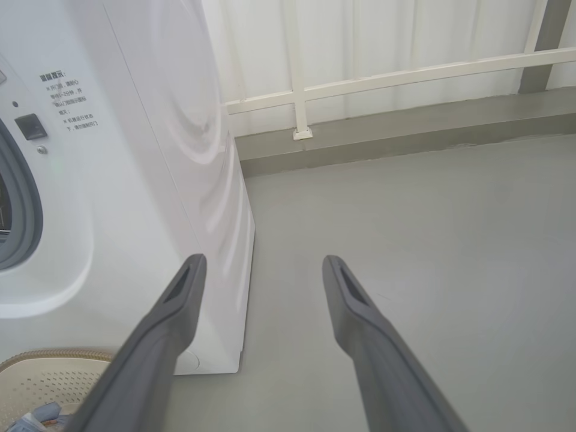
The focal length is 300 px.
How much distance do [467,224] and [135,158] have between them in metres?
0.77

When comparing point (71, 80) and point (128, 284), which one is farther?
point (128, 284)

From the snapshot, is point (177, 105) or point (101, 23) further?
point (177, 105)

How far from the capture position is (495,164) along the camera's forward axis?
975mm

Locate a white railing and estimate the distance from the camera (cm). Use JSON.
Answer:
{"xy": [413, 72], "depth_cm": 111.3}

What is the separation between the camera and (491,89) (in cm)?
126.4

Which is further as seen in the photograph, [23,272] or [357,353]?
[23,272]

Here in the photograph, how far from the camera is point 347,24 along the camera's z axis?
1.06m

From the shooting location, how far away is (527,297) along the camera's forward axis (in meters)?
0.57

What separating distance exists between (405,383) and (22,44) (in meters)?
0.31

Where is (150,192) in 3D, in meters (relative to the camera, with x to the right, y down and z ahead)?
(-0.135, -0.023, 0.278)

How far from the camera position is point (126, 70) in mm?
256

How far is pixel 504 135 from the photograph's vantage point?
108.3cm

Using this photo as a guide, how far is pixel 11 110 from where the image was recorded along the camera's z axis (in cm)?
24.4

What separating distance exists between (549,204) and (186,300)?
97.8 cm

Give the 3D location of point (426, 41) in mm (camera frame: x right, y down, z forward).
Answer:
(458, -582, 1075)

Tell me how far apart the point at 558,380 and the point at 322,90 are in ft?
3.34

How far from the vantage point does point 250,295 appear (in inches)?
25.87
